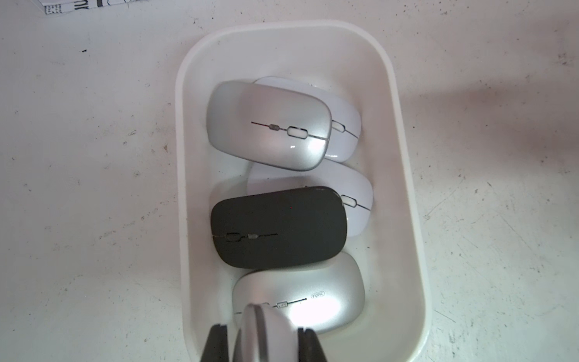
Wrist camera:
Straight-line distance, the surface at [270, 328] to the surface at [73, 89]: 0.301 metres.
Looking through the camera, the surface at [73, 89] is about 0.253 metres away.
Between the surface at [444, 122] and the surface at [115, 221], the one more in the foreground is the surface at [115, 221].
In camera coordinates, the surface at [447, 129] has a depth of 0.267 metres.
